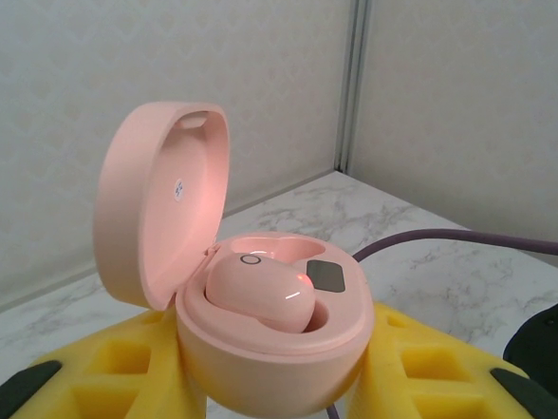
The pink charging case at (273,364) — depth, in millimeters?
57
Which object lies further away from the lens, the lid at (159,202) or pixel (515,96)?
pixel (515,96)
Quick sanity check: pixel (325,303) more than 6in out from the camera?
no
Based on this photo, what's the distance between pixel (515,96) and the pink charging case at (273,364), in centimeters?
80.4
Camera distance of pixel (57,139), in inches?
20.7
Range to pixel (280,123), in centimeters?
82.8
